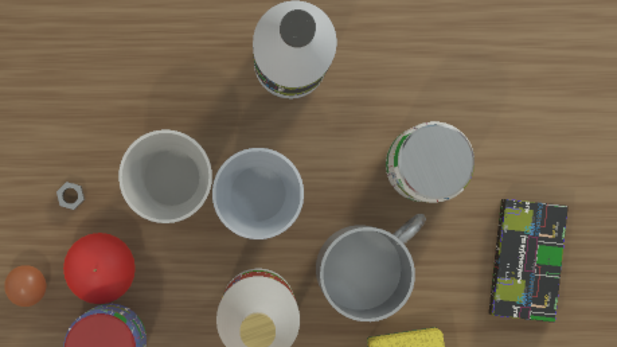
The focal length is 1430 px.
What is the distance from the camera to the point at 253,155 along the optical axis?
1.414m

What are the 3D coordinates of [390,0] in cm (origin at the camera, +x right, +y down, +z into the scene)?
(8.4, -17.9, 149.1)

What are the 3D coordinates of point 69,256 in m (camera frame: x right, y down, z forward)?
(-0.241, 0.083, 1.425)

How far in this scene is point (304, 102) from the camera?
148.7cm

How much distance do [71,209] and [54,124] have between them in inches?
3.61

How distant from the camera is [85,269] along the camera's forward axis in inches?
55.54

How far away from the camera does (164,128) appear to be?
1.482 meters

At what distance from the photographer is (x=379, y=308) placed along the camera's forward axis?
1450mm

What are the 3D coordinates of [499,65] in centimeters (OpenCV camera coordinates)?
(19.6, -11.1, 149.4)

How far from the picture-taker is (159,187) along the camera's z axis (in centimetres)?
147.6

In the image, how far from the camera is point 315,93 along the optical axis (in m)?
1.487

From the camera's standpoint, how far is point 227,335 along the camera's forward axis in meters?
1.276

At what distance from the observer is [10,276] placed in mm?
1440
